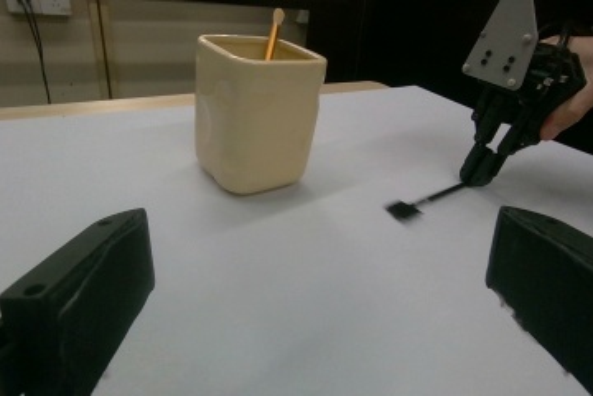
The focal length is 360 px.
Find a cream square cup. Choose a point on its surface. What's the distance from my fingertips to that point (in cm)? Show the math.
Where the fingertips would meet: pixel (316, 218), depth ~ 11.2 cm
Cream square cup: pixel (257, 94), depth ~ 24.2 cm
Forward = object depth - fingertip depth = 24.2 - 11.2 = 13.0 cm
Right of the fingertips ~ -2.7 cm
Down from the fingertips ~ -7.6 cm
Distance = sqrt(forward**2 + right**2 + down**2) = sqrt(13.0**2 + (-2.7)**2 + (-7.6)**2) = 15.3 cm
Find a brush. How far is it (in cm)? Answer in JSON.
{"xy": [279, 15], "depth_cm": 30.3}
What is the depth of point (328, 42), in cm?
142.5
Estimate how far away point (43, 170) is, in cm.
28.6
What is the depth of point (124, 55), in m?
1.358
